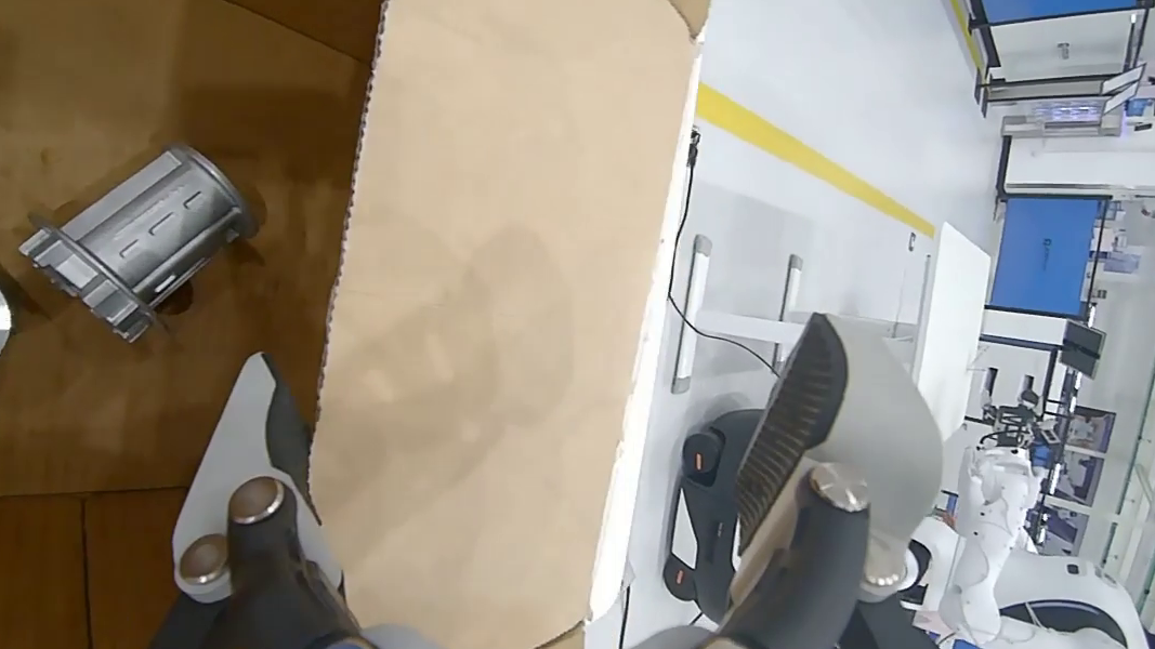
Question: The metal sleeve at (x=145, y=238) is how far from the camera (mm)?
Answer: From the lens, the metal sleeve at (x=145, y=238) is about 188mm away.

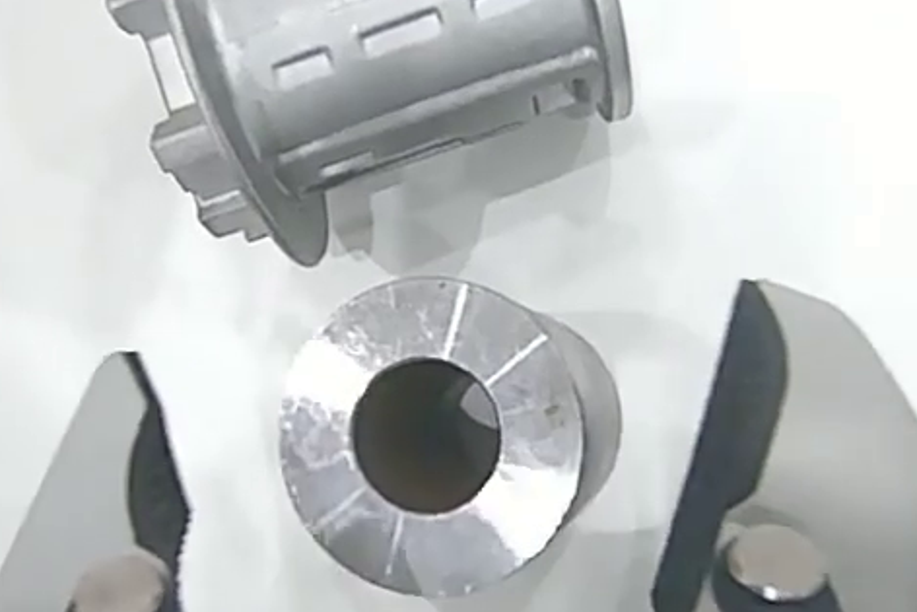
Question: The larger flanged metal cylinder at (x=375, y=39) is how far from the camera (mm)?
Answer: From the lens, the larger flanged metal cylinder at (x=375, y=39) is about 126mm away.

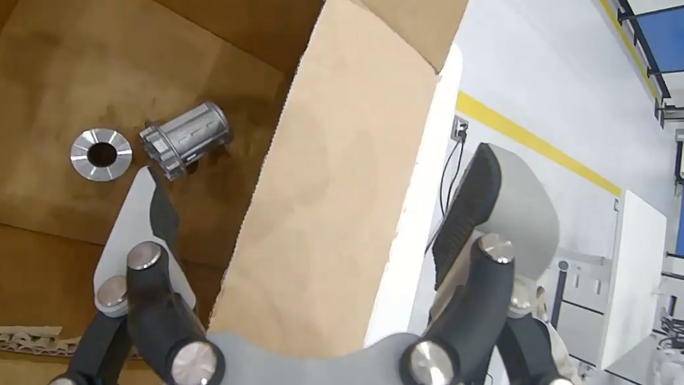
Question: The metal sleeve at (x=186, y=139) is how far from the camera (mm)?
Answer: From the lens, the metal sleeve at (x=186, y=139) is about 269mm away.

